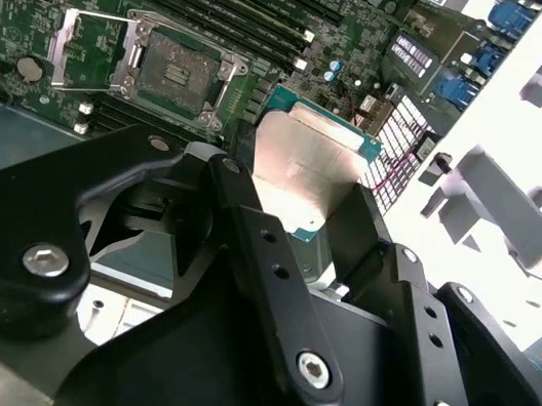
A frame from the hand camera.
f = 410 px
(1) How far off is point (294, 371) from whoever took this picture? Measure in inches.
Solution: Roughly 2.3 in.
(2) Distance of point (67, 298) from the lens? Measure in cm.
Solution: Roughly 6.0 cm.
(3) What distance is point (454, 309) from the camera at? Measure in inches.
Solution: Roughly 4.2 in.
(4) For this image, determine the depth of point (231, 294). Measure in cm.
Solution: Roughly 7.7 cm.
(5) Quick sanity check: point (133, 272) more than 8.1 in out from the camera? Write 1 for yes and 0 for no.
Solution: 1
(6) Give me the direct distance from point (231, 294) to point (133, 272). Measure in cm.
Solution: Roughly 20.9 cm.
